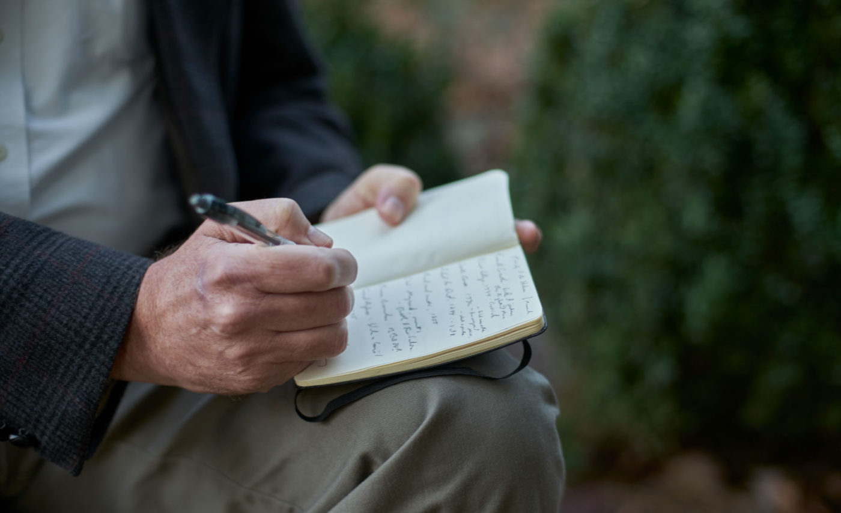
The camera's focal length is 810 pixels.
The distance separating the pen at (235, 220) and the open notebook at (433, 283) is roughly one hundred twenty-two millimetres.
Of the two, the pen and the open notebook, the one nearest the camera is the pen.
